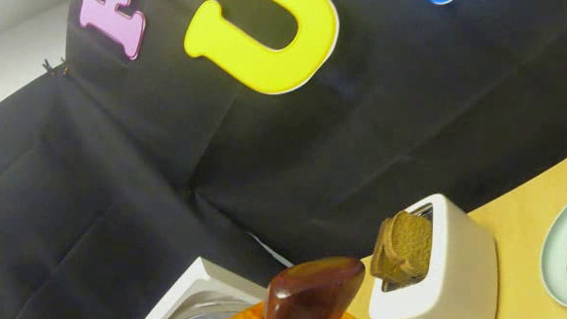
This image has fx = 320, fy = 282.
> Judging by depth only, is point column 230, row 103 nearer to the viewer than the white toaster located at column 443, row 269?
No
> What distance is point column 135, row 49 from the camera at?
23.2 inches
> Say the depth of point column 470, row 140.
19.1 inches
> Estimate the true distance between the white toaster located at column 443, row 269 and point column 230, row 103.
19.6 inches
